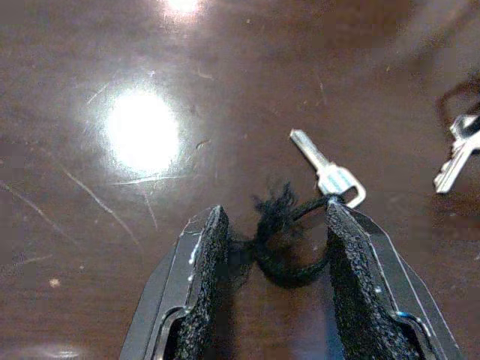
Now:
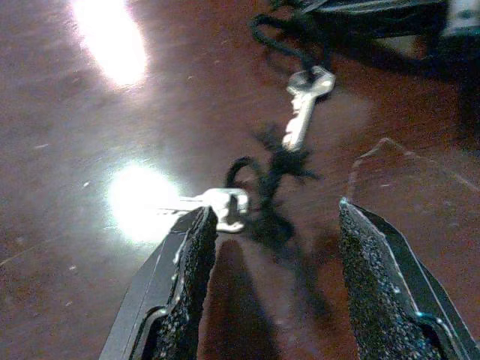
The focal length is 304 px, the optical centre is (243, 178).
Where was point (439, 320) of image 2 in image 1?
on the gripper
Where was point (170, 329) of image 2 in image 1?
on the gripper
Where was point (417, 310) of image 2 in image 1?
on the gripper
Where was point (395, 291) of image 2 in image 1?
on the gripper
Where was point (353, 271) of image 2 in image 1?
on the gripper
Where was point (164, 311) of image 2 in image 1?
on the gripper
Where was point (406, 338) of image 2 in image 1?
on the gripper
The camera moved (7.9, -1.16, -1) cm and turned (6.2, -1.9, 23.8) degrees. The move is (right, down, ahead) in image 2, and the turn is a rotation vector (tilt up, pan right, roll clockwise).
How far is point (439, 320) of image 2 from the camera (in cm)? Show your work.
Same point in image 1: it moves with the camera, so can't triangulate
Depth by eye ≈ 6.1 cm
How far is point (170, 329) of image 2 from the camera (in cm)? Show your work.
Same point in image 1: it moves with the camera, so can't triangulate
Depth by eye ≈ 6.7 cm
